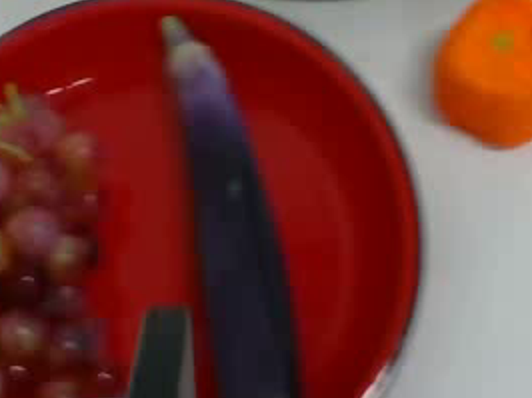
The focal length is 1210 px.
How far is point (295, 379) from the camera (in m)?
0.494
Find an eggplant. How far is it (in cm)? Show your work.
Location: (239, 245)
Opposite edges: (196, 241), (275, 228)
Span in the image = sqrt((275 - 196)^2 + (241 - 228)^2) = 80 px
True span ≈ 3.4 cm
Depth = focal length * true span / span in the image = 1210 * 3.4 / 80 = 51.4 cm
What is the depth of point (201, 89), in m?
0.533
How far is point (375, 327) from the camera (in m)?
0.504
